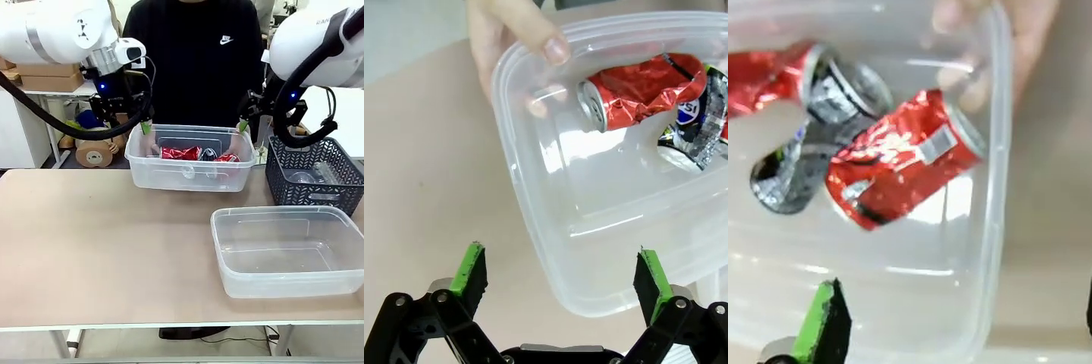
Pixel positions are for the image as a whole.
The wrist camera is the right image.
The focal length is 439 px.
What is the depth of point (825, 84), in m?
0.267
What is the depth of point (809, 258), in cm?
35.3
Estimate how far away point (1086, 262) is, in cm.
38.2
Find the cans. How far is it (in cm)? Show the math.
Position in the image: (906, 155)
Opposite edges: (839, 207), (963, 116)
Apparent size = sqrt((963 - 839)^2 + (207 - 116)^2) = 154 px
Real size: about 9.3 cm
Distance from the camera = focal length * real size / apparent size = 439 * 9.3 / 154 = 26.5 cm
